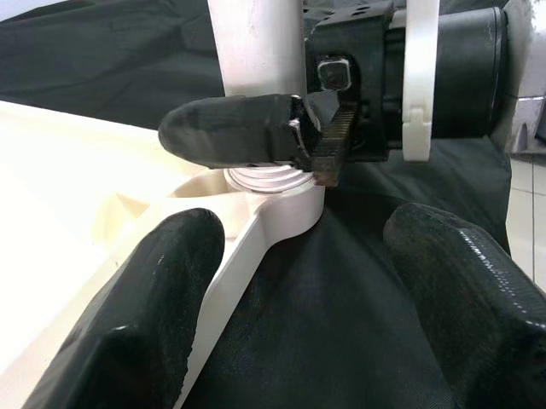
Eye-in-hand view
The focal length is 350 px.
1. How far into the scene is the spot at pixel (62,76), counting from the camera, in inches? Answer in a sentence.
Its depth is about 15.0 inches.
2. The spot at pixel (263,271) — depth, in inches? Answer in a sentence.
I'd estimate 7.5 inches.
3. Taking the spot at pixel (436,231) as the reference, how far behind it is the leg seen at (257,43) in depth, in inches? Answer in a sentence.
My estimate is 2.0 inches.
